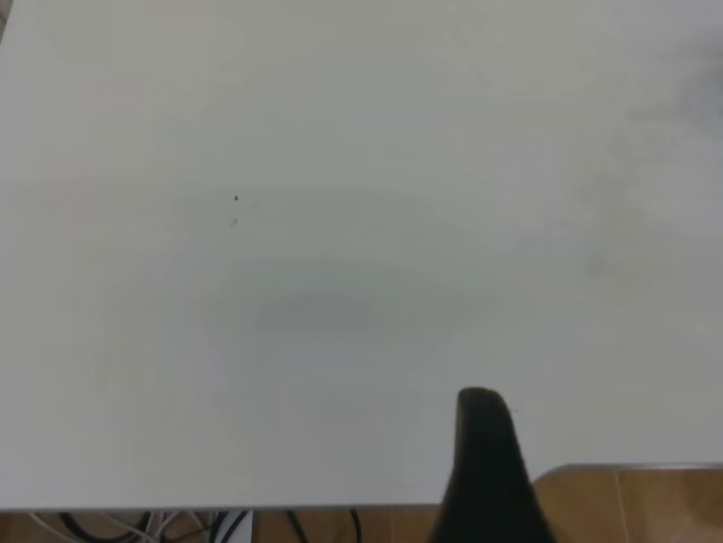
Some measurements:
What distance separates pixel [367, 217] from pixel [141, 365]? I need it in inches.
Looks like 7.9in.
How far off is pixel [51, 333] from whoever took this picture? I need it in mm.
Around 499mm.
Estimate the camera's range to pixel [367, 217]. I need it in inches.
It's about 21.6in away.
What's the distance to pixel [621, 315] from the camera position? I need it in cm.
Roughly 51.8cm.
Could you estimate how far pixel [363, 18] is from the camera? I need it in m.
Approximately 0.639m.
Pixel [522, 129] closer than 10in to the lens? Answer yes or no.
no
